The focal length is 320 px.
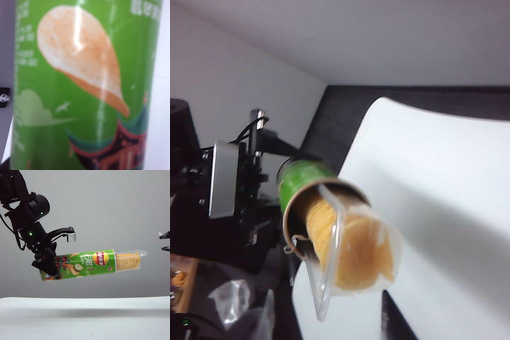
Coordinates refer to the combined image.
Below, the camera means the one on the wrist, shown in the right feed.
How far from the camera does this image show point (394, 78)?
199.6 cm

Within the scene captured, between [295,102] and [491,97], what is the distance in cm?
240.0

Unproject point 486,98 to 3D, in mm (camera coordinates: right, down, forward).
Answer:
(652, -316, 1404)

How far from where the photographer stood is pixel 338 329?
19.19 inches

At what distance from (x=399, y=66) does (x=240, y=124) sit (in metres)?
2.048

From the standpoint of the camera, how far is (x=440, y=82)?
1629 mm

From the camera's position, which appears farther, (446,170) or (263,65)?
(263,65)

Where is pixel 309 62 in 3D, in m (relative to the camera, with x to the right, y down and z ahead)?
(-0.257, -0.898, 2.714)

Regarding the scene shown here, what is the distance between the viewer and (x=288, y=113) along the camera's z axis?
3452mm

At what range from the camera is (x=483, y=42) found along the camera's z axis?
98.8cm

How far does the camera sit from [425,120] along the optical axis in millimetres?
487

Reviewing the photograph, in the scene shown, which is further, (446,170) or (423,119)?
(423,119)

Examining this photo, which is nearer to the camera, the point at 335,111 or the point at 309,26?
the point at 309,26

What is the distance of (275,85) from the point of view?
10.909 ft

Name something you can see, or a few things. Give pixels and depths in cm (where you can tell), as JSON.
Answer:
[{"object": "chips", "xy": [355, 258]}, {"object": "desk", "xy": [479, 199], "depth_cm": 34.0}]

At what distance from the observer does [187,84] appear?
9.752ft

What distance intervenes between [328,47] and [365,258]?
193.3cm

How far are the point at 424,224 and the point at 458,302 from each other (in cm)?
10.7
